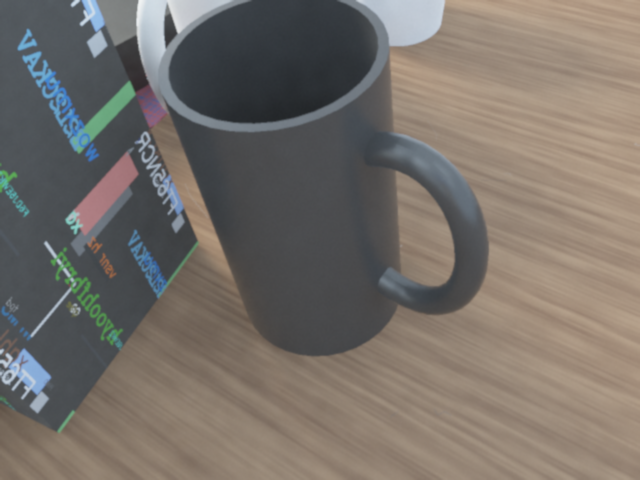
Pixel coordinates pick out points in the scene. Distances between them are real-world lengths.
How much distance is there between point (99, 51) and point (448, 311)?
0.457 ft

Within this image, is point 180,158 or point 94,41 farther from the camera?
point 180,158

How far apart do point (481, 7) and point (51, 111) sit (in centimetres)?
27.0

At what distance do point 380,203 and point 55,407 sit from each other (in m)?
0.139

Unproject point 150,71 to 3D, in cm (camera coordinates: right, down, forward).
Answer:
(-6.8, -6.8, 26.4)

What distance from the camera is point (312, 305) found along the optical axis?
223mm

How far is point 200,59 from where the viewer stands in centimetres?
20.3

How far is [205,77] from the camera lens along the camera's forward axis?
0.208 metres

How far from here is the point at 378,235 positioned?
213 mm

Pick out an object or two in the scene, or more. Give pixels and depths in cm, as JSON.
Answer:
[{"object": "mug", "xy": [311, 170], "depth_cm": 17.5}]

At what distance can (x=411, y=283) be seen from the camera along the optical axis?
0.228 m

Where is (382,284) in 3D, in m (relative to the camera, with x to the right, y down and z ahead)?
(0.022, 0.016, 0.230)

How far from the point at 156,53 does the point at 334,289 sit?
121mm

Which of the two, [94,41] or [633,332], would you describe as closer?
[94,41]

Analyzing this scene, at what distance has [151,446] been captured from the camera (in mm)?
236

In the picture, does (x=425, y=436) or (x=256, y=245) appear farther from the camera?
(x=425, y=436)

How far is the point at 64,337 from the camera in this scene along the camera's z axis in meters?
0.231

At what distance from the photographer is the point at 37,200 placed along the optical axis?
0.203 m
